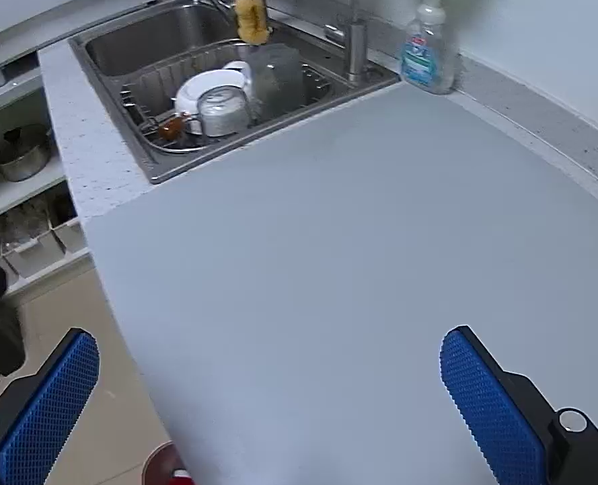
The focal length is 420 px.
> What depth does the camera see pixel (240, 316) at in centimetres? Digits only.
32.7
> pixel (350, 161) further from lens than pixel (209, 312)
yes
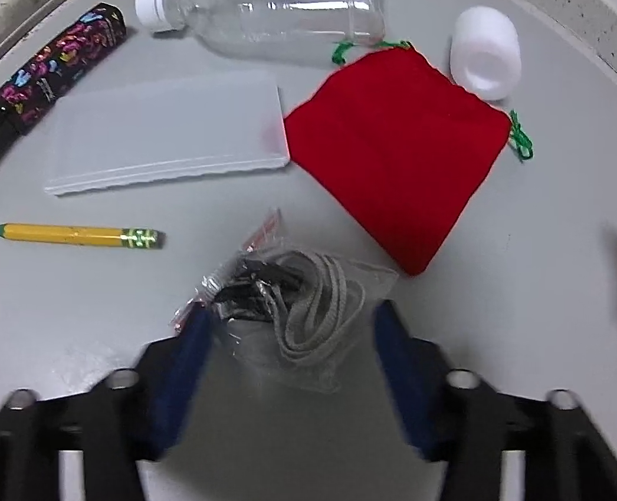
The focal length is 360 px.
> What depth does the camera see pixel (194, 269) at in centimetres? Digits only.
13.0
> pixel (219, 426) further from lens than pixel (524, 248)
no
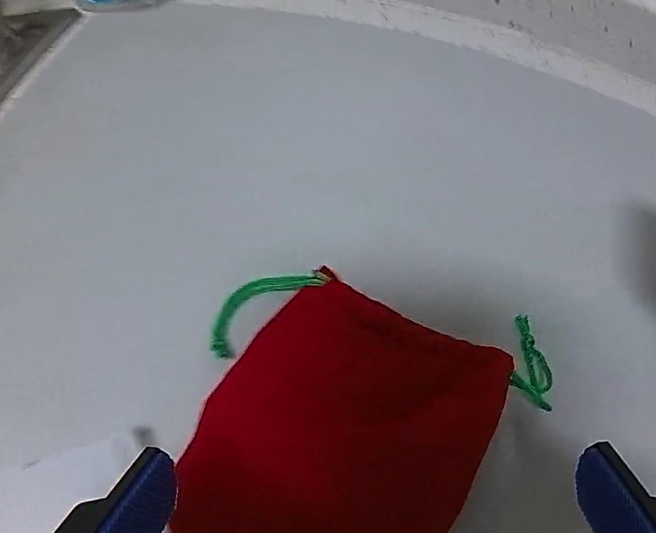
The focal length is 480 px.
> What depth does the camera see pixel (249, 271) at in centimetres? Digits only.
18.2
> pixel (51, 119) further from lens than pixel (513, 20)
no
